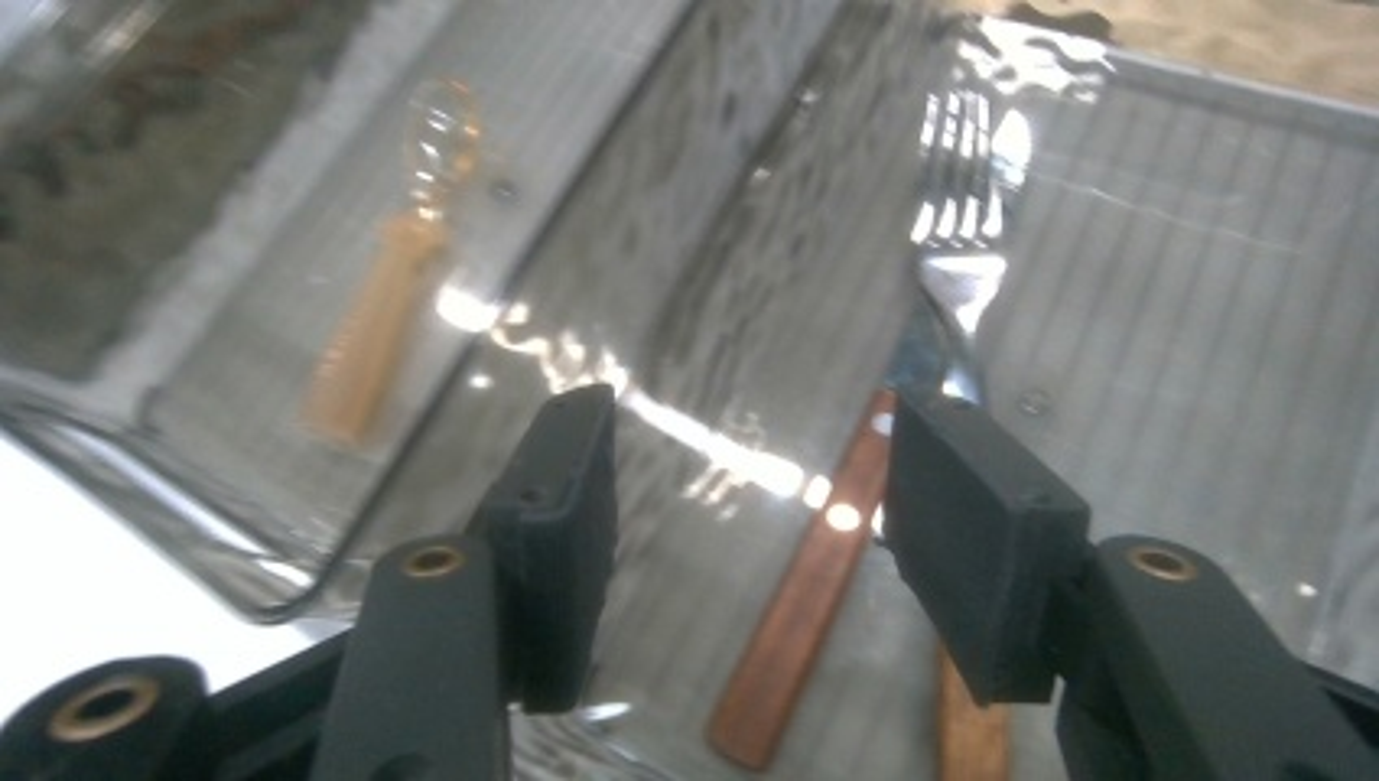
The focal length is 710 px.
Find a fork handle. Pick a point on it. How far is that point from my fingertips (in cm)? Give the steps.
Where the fingertips would meet: at (744, 444), depth: about 11.2 cm
Fork handle: at (356, 366), depth: about 21.7 cm
Ahead = object depth - fingertip depth = 21.7 - 11.2 = 10.5 cm
Right of the fingertips: about -11.1 cm
Down from the fingertips: about -1.6 cm
Total distance = sqrt(ahead^2 + right^2 + down^2) = sqrt(10.5^2 + (-11.1)^2 + (-1.6)^2) = 15.4 cm
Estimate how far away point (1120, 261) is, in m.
0.202
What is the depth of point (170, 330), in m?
0.246
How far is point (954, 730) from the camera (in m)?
0.163
